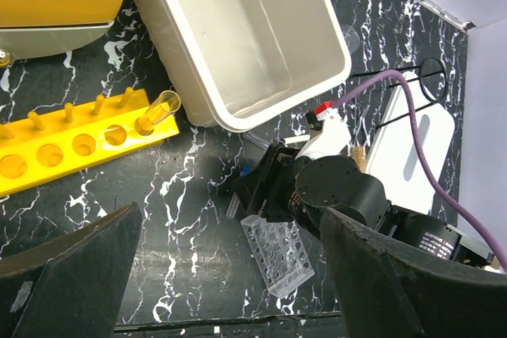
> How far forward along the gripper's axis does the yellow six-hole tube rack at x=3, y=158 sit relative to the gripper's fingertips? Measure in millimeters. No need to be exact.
101 mm
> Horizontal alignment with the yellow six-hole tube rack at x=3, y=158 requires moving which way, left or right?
left
